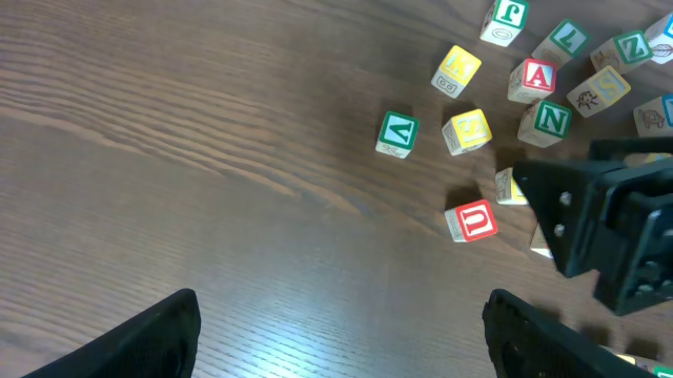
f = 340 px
Input: If this image were displayed mirrored, would the wooden cube at (466, 131) show up on the right or left half?
Output: left
Input: If a hook dragged the wooden cube at (466, 131) horizontally until it reached the nearer side edge of the picture, would it move left or right?
Output: right
